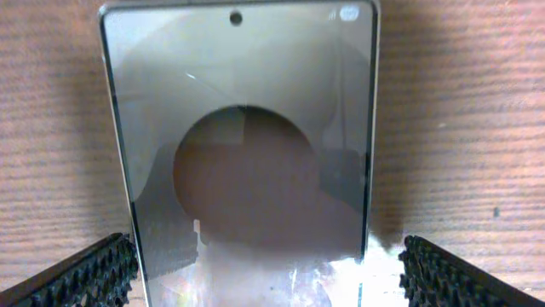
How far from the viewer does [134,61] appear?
0.251ft

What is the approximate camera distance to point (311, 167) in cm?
8.3

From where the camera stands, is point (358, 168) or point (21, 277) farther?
point (21, 277)

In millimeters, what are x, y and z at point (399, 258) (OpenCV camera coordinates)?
(45, 38, 99)

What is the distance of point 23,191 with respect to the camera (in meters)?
0.095

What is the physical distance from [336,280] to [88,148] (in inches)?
3.70

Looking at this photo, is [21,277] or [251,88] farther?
[21,277]

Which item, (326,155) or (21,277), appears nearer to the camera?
(326,155)

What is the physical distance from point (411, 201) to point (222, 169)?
0.067 metres

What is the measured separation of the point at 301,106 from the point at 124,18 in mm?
53

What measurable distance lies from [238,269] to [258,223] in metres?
0.018

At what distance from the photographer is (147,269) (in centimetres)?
9.3

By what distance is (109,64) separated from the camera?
7.7 centimetres

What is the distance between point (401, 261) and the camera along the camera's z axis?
103 mm

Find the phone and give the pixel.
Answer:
(243, 128)

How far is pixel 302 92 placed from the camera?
0.257 ft

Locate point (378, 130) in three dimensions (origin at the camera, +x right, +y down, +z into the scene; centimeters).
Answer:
(3.4, -0.8, 9.2)

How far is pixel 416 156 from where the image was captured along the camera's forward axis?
0.094 metres
